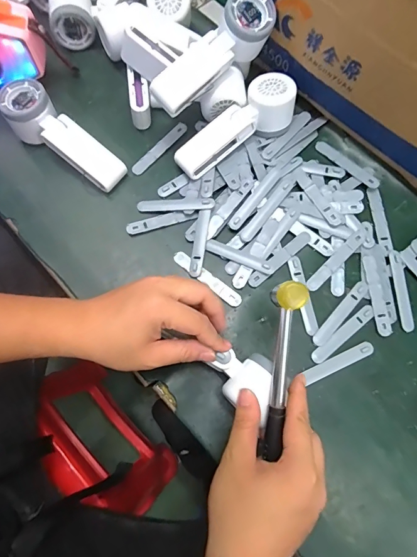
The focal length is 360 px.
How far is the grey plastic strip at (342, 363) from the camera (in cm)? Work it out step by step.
Edges: (305, 378), (373, 345)
True size ≈ 8.4 cm
Size in the image = √((373 - 305)² + (378 - 345)²) = 76 px
Distance = focal length · true size / size in the image = 360 · 8.4 / 76 = 39.8 cm
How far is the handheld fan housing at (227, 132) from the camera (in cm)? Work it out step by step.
Edges: (189, 178), (294, 81)
True size ≈ 18.1 cm
Size in the image = √((294 - 189)² + (178 - 81)²) = 143 px
Distance = focal length · true size / size in the image = 360 · 18.1 / 143 = 45.6 cm
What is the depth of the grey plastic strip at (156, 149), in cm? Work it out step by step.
Edges: (133, 173), (185, 124)
True size ≈ 9.4 cm
Size in the image = √((185 - 133)² + (173 - 124)²) = 71 px
Distance = focal length · true size / size in the image = 360 · 9.4 / 71 = 47.7 cm
